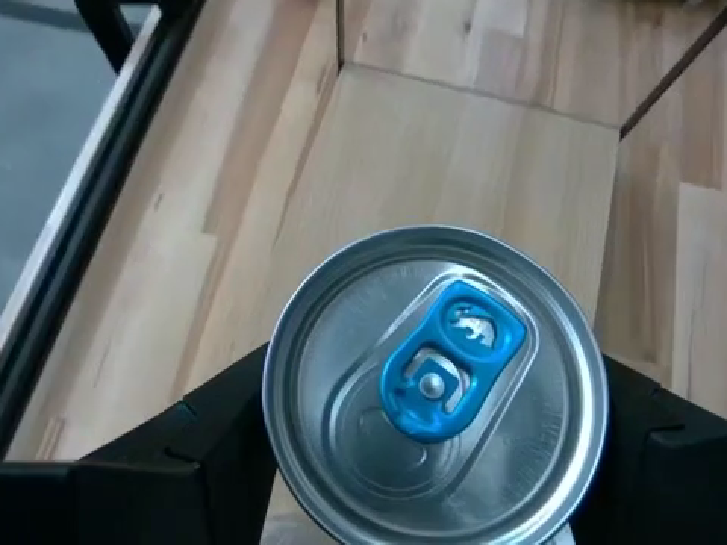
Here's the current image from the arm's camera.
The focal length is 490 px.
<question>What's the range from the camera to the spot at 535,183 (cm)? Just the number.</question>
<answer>32.0</answer>
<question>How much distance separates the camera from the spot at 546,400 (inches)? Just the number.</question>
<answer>3.0</answer>
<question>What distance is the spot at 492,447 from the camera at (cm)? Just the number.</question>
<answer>7.5</answer>
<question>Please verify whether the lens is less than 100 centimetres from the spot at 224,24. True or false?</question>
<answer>True.</answer>
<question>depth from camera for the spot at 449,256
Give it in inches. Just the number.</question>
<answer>3.2</answer>
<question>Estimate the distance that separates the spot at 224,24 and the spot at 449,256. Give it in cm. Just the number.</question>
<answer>41.9</answer>
